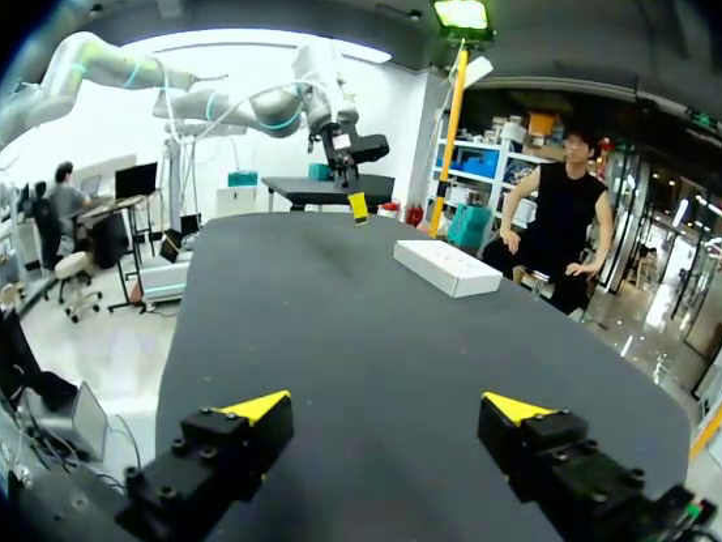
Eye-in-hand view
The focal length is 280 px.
the surface at [461, 116] to the surface at [167, 337] straight line:
169 inches
front-most of the surface at [180, 193], the surface at [503, 461]:
the surface at [503, 461]
the surface at [257, 353]–the surface at [503, 461] distance:
11 inches
the surface at [167, 337] vs the surface at [602, 371] nearer:
the surface at [602, 371]
point-to-point distance the surface at [180, 193]–the surface at [307, 366]:
77 inches
depth order the surface at [461, 116] vs the surface at [307, 366] - farther:
the surface at [461, 116]
